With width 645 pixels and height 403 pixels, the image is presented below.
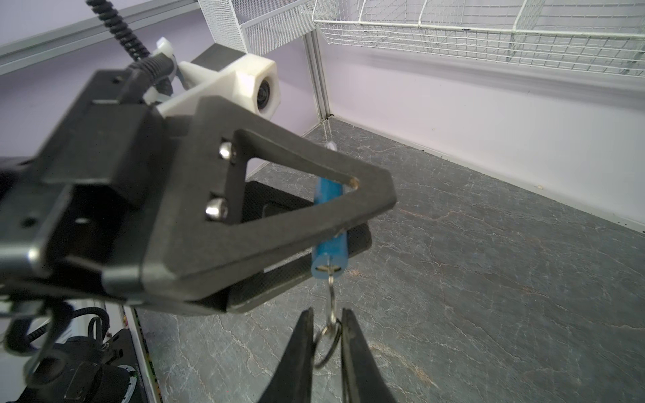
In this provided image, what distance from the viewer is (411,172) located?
0.565 meters

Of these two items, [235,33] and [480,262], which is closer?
[480,262]

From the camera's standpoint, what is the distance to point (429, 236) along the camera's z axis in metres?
0.445

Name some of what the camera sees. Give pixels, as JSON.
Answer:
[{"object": "small silver key", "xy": [332, 297]}, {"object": "key ring", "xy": [327, 349]}]

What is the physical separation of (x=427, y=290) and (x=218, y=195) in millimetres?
405

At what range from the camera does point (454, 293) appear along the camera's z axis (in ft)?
1.222

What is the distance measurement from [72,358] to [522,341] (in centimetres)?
59.6

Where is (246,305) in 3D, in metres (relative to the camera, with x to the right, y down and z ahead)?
(-0.038, 0.050, 0.108)

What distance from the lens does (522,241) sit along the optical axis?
0.405m

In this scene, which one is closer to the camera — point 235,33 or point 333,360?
point 333,360

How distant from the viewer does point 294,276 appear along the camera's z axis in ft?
0.374

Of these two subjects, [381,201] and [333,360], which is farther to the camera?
[333,360]

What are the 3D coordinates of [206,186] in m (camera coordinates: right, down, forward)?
(-0.036, -0.002, 0.067)

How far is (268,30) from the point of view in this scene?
45.0 centimetres

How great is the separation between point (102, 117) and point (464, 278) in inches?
18.24

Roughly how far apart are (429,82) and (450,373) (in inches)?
20.87

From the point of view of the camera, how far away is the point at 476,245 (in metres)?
0.416

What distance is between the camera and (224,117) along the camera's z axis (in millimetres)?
82
